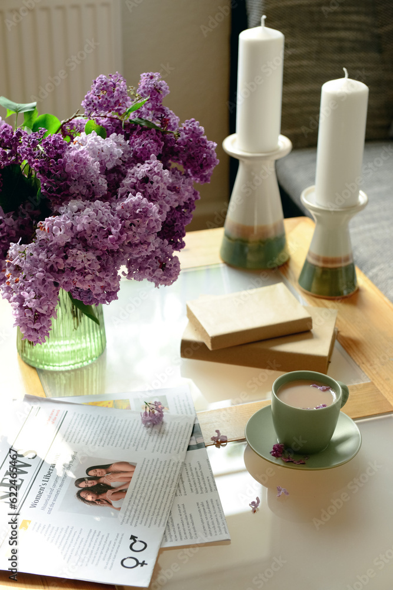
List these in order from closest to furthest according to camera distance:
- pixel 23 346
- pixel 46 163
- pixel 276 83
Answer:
pixel 46 163, pixel 23 346, pixel 276 83

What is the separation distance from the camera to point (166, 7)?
2.10 meters

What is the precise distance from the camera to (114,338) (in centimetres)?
105

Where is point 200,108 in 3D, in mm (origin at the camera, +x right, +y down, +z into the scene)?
(14, -720, 2311)

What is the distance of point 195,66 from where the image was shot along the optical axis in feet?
7.29

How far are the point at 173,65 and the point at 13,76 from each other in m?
0.58

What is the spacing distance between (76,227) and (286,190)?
132 centimetres

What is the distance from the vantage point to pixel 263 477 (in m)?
0.78

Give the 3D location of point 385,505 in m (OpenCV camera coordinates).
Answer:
(0.23, 0.26, 0.73)

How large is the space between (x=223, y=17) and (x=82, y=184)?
1.66 m

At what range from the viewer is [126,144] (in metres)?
0.82

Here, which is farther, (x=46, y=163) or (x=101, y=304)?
(x=101, y=304)

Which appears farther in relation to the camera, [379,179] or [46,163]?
[379,179]

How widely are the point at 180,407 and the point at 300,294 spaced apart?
0.41 m

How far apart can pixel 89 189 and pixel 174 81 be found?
159cm

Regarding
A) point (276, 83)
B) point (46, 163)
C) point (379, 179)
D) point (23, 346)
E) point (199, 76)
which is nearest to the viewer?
point (46, 163)

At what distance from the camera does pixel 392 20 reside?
195cm

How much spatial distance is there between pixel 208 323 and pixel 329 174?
14.7 inches

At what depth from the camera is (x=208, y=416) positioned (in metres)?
0.88

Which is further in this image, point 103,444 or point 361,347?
point 361,347

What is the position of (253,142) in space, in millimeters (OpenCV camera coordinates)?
(113, -305, 1196)

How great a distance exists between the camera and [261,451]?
2.57 feet

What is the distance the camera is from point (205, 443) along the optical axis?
0.83 meters
